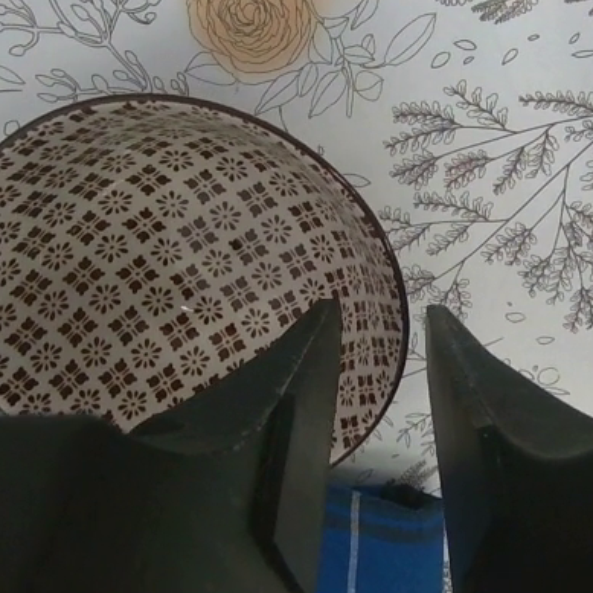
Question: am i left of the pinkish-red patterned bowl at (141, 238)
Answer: No.

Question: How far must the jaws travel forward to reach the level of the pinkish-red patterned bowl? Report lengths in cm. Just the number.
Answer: 4.3

